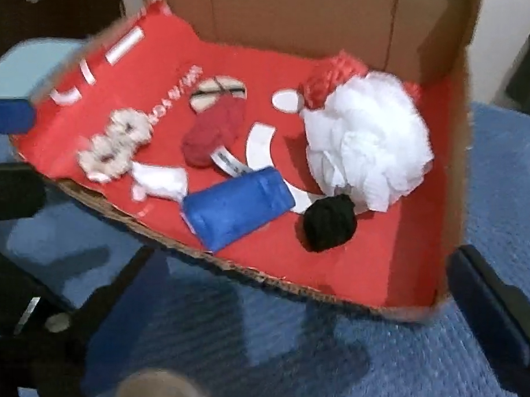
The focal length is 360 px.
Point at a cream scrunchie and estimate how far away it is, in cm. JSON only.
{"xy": [118, 145], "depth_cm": 27.4}
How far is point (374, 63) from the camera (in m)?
0.371
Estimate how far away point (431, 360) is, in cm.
18.5
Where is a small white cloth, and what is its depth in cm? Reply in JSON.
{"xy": [158, 182], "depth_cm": 24.8}
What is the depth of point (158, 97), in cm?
34.6
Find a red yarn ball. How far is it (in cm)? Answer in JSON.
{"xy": [213, 136], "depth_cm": 26.5}
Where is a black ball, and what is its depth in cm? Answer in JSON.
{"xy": [329, 223], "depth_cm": 22.4}
